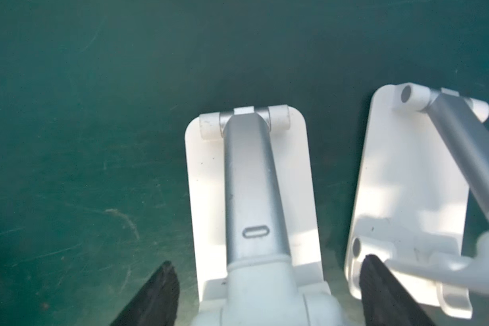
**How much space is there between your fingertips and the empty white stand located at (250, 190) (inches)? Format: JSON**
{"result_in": 1.3}

